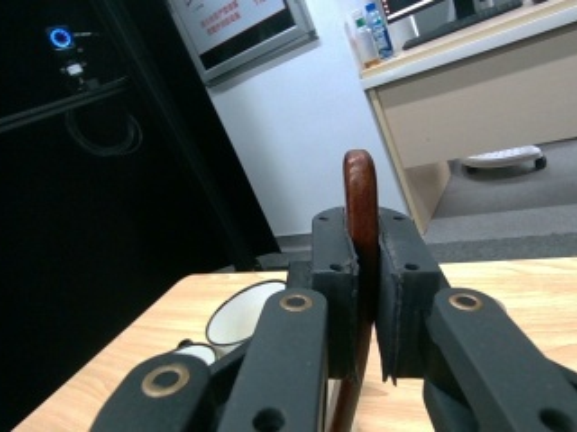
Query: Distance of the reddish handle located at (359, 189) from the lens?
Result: 0.3 ft
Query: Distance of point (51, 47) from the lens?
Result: 4.6 ft
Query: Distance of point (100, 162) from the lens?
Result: 4.9 ft
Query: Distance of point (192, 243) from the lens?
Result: 5.8 ft
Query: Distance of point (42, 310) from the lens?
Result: 4.4 ft
